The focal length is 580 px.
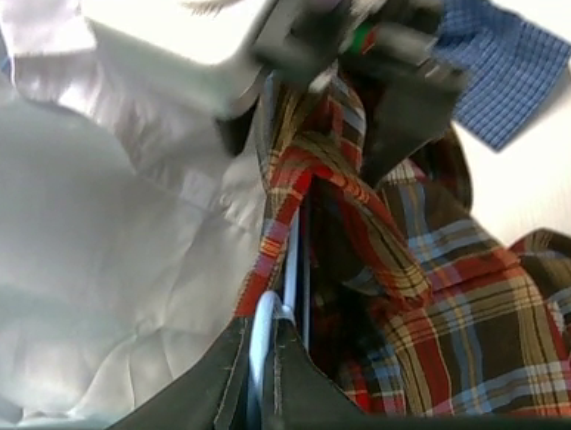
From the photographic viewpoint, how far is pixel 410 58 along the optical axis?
175mm

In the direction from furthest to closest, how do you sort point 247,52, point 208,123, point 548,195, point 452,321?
point 548,195 → point 208,123 → point 452,321 → point 247,52

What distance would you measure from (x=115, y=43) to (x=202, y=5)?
2.3 cm

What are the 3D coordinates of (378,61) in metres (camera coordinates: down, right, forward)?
(-0.047, 0.028, 0.178)

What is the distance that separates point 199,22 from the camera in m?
0.124

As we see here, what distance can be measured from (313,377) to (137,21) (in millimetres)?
83

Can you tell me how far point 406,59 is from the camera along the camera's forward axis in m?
0.175

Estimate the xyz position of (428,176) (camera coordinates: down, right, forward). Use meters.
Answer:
(-0.031, 0.112, 0.452)

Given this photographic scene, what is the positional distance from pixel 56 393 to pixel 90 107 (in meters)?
0.224

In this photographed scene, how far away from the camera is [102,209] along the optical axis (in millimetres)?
445

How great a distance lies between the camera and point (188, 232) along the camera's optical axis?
1.666 feet

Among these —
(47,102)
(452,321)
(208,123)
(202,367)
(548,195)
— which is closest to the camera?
(202,367)

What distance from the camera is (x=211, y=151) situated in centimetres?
50.0

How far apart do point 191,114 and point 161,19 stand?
32.5 centimetres

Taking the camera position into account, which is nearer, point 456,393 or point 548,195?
point 456,393

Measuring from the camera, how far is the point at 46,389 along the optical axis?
0.423 metres

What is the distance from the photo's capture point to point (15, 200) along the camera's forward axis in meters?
0.389

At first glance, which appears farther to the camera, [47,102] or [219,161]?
[219,161]

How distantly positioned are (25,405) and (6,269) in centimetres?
10.7

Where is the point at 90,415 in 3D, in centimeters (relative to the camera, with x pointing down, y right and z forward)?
(15.7, -15.4, 43.6)

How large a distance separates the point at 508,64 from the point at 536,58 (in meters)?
0.026

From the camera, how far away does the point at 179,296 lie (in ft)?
1.661

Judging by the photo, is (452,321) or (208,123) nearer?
(452,321)
